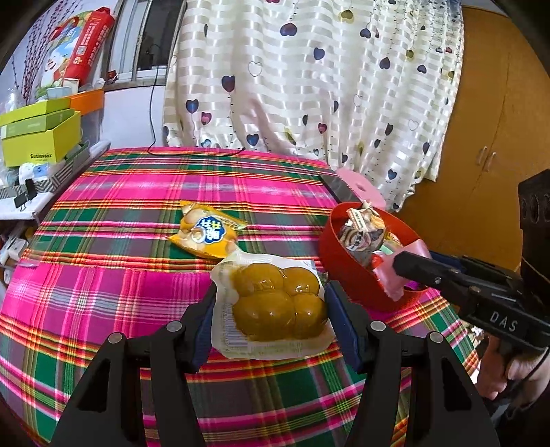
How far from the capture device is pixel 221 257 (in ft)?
0.805

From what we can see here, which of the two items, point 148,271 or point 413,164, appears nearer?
point 148,271

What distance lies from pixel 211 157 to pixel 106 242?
38.6cm

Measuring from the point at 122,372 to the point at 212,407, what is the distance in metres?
0.142

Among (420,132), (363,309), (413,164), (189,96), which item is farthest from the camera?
(413,164)

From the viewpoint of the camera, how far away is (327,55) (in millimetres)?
540

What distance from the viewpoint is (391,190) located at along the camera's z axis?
2.978 ft

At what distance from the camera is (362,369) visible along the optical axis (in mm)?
61

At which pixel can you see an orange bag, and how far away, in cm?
(206,236), 24.5 cm

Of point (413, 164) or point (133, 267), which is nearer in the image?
point (133, 267)

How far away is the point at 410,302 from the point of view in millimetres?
244

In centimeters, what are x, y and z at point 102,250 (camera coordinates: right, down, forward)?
(-24.4, 2.8, 22.7)

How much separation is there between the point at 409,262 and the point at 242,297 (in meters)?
0.116

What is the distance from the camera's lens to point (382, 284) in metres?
0.144

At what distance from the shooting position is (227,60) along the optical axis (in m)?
0.520

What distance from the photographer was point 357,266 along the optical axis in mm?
247

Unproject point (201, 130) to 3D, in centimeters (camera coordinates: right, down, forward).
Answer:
(-24.3, -34.0, 62.8)

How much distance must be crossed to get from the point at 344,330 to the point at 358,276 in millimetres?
186
